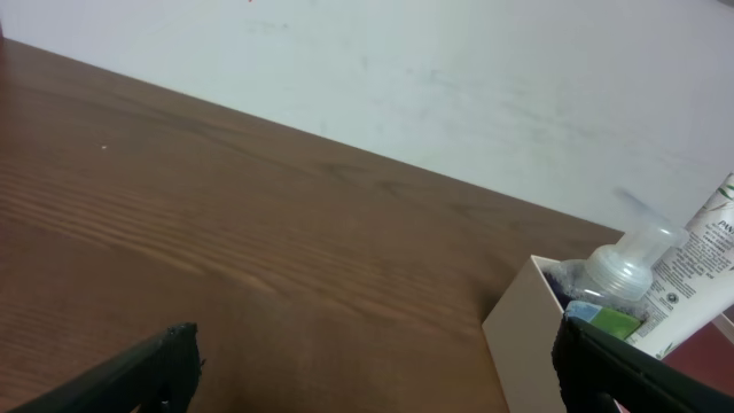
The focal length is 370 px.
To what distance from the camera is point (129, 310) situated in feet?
0.85

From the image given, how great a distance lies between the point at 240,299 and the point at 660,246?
0.31 meters

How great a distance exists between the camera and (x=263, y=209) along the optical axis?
406 millimetres

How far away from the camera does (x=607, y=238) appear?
2.066 ft

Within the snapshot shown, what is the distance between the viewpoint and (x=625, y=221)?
662 millimetres

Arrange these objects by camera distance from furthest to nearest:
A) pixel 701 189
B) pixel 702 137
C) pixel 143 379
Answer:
1. pixel 701 189
2. pixel 702 137
3. pixel 143 379

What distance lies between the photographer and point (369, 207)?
47.9 cm

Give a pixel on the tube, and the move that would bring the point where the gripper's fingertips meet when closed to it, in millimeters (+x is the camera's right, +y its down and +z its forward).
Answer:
(694, 275), offset (240, 17, 176)

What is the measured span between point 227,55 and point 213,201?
0.28 metres

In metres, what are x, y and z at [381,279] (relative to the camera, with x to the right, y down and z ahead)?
(0.012, 0.071, 0.369)

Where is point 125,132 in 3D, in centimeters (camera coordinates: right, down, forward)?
(-29.6, -9.0, 44.7)

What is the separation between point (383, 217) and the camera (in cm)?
46.7

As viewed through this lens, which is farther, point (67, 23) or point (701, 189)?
point (701, 189)

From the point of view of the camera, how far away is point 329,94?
1.896 ft

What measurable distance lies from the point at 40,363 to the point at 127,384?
21.4 cm

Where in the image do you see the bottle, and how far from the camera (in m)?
(621,266), 0.262 m

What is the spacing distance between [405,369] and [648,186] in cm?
57.6

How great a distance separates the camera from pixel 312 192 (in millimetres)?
466

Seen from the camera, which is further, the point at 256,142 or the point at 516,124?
the point at 516,124
